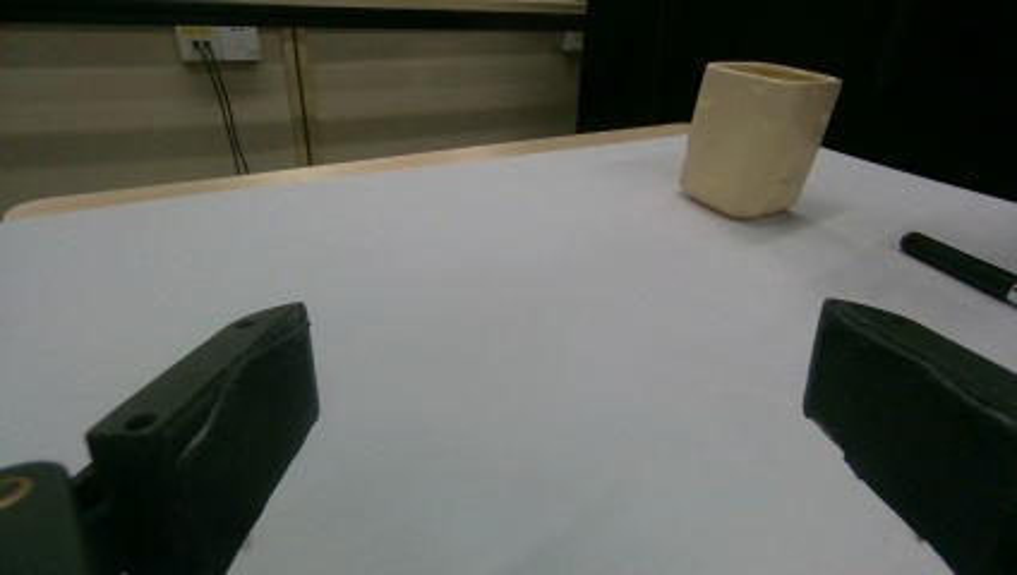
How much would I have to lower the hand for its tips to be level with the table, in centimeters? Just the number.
9.8
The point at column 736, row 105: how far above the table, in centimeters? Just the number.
8.6
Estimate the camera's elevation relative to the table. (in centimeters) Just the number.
16.4
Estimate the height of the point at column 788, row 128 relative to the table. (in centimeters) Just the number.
7.5
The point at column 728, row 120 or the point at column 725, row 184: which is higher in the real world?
point at column 728, row 120
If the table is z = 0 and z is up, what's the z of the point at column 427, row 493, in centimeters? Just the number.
0.0
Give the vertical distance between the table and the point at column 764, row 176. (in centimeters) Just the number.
3.9
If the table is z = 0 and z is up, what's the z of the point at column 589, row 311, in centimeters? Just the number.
0.0
